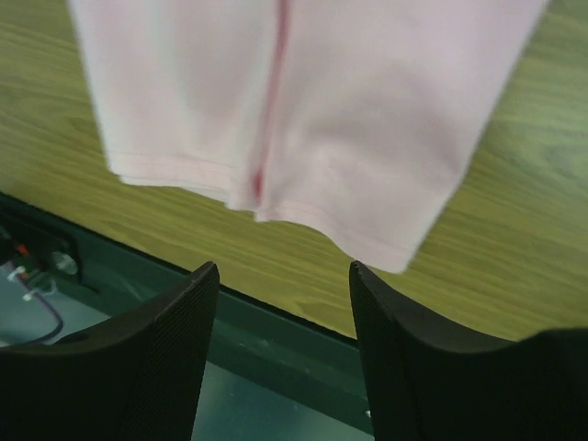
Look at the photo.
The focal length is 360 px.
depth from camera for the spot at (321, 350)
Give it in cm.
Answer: roughly 31.4 centimetres
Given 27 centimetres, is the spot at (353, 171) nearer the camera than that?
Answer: yes
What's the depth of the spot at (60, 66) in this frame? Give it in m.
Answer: roughly 0.231 metres
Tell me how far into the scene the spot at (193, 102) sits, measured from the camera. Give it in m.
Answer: roughly 0.209 metres
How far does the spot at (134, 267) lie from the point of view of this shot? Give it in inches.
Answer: roughly 13.4 inches
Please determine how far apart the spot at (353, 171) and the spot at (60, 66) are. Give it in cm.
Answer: roughly 20.1 centimetres
